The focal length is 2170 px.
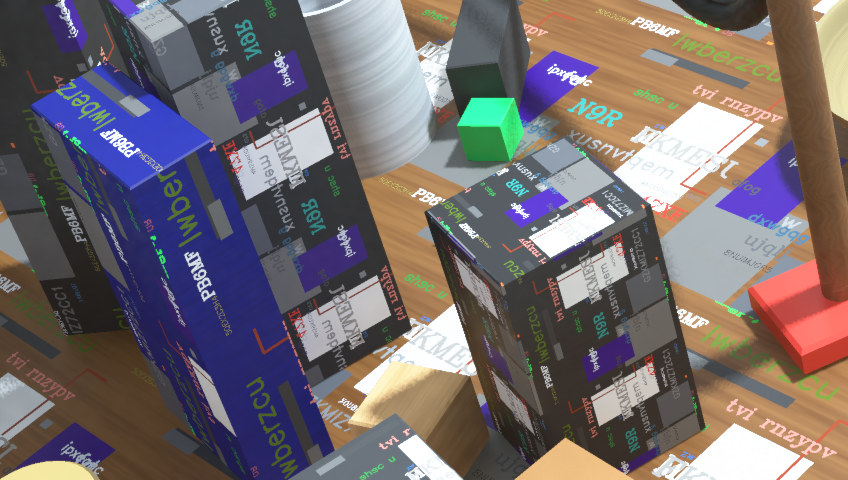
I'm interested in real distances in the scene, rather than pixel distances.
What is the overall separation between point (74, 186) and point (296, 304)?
4.73 inches

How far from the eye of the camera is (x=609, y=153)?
3.632 feet

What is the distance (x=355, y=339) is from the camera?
1.024 meters

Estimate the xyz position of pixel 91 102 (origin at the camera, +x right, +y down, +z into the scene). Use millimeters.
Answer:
(-141, -58, 920)

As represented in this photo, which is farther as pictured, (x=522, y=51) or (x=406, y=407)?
(x=522, y=51)

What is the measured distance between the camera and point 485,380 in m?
0.943

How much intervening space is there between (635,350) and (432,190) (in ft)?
0.825

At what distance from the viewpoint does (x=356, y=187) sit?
0.984 m

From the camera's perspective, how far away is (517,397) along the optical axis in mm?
907

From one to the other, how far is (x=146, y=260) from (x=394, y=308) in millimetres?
161

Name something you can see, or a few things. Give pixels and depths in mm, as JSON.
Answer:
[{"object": "cube", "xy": [490, 129], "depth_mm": 1113}]

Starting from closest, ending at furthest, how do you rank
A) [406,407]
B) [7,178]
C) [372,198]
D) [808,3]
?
1. [808,3]
2. [406,407]
3. [7,178]
4. [372,198]

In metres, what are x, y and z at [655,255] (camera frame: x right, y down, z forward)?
(0.093, 0.006, 0.875)

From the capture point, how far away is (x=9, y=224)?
1198 mm

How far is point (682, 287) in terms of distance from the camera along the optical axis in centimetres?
101.2

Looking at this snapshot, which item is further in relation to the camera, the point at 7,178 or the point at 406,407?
the point at 7,178

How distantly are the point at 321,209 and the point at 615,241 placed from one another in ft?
0.561

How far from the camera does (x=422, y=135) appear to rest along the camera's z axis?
3.767 feet
